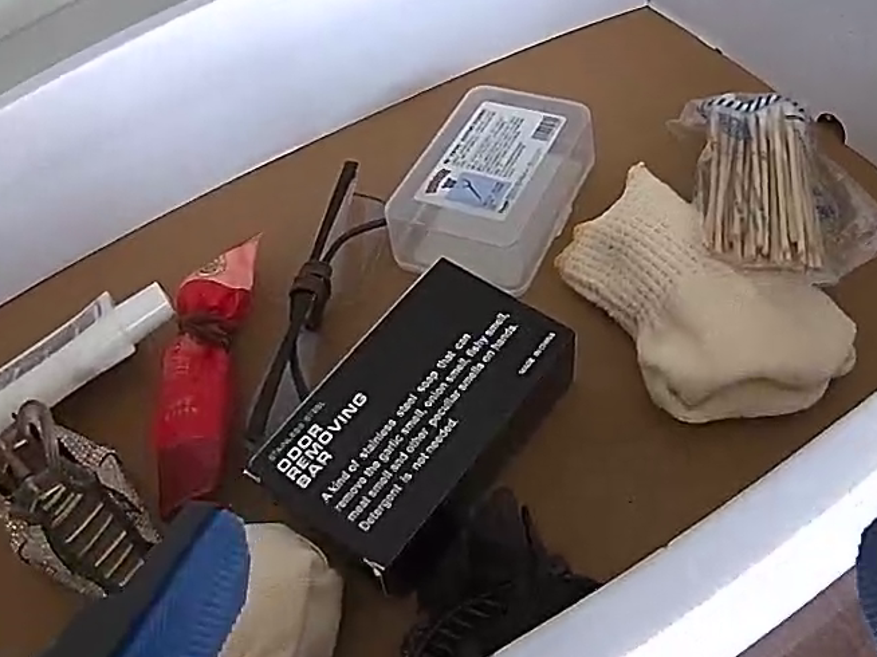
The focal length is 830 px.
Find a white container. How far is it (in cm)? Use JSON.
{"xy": [483, 199], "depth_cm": 31.9}
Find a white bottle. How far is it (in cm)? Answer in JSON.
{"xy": [103, 331], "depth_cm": 29.2}
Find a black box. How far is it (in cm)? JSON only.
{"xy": [409, 429], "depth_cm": 25.1}
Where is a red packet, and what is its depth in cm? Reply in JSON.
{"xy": [193, 423], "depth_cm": 26.7}
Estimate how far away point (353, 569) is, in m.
0.25
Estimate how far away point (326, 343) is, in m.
0.31
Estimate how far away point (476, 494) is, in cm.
25.1
